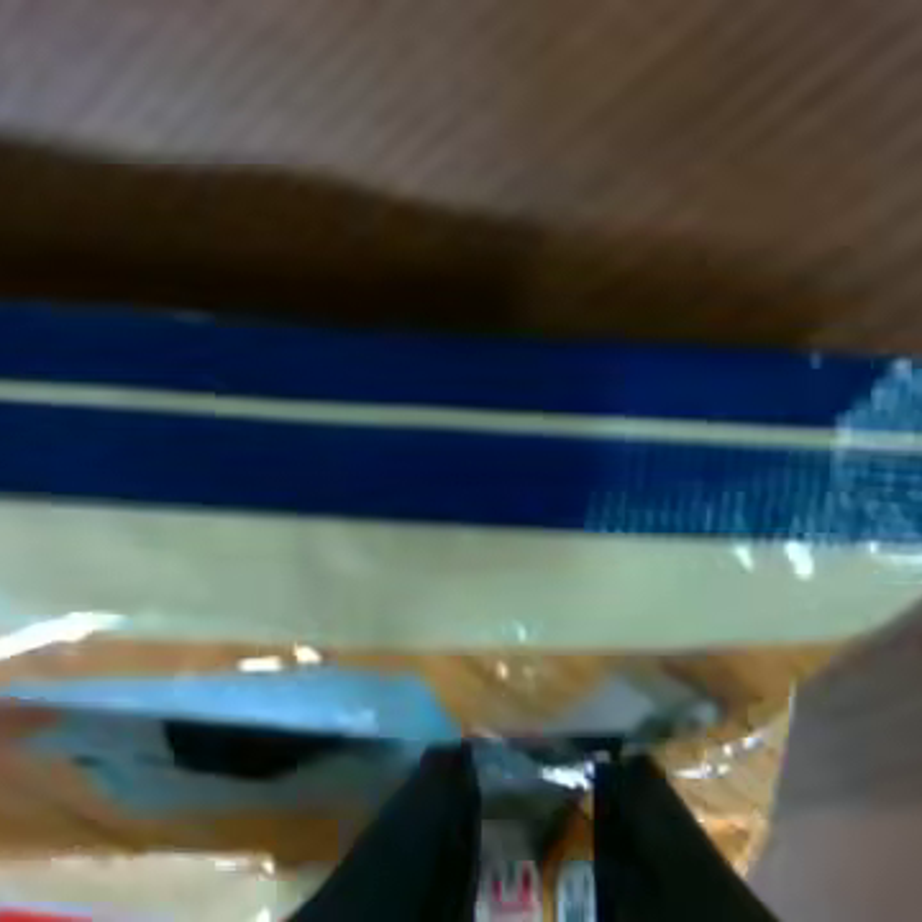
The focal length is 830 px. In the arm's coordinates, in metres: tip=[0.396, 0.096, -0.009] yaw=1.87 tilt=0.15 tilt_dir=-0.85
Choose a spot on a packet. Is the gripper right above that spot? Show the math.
Packet: at (398, 541)
Going straight down, the gripper lands at: (533, 763)
Gap right in the image ≈ -0.010 m
Gap up in the image ≈ 0.036 m
Image right, in the arm's axes = (cos(yaw), sin(yaw)) = (cos(1.87), sin(1.87)) = (-0.295, 0.956)
Image up, in the arm's axes = (-sin(yaw), cos(yaw)) = (-0.956, -0.295)
Move = gap right × image right + gap up × image up = -0.010 × (-0.295, 0.956) + 0.036 × (-0.956, -0.295) = (-0.031, -0.020) m
Target = tip + move = (0.396, 0.096) + (-0.031, -0.020) = (0.365, 0.076) m
Distance to move = √((-0.031)² + (-0.020)²) = 0.037 m
Lined up (within 0.02 m)? 0.037 ≥ 0.02, so no
